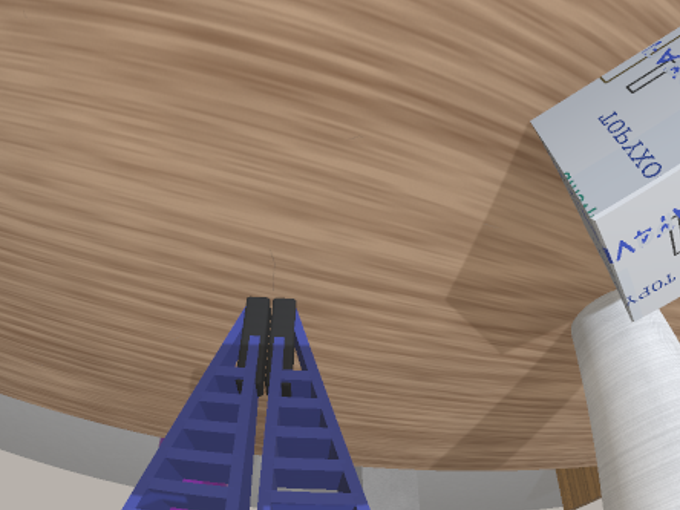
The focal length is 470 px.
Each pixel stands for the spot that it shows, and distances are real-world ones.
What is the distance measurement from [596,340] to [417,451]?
0.616 feet

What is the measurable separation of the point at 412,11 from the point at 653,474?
178 millimetres

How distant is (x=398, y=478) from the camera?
1182 mm

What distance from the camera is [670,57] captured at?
10.2 cm

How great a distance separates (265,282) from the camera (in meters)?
0.18

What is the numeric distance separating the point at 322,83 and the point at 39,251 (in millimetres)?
136

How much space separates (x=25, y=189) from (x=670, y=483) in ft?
0.86

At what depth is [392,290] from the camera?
188 mm

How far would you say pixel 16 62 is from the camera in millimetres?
107

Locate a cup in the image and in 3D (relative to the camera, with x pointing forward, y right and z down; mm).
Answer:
(648, 418), at (149, 123, 65)

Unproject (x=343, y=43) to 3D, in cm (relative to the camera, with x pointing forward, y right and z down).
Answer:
(11.4, 0.1, -5.5)

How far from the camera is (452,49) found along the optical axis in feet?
0.38

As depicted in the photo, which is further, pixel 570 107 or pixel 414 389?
pixel 414 389

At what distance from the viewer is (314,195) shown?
0.15 metres

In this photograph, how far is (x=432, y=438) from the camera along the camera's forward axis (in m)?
0.31

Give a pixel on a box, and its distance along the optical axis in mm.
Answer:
[677, 161], 89 mm

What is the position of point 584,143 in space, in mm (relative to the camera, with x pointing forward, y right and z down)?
(112, 67, -30)
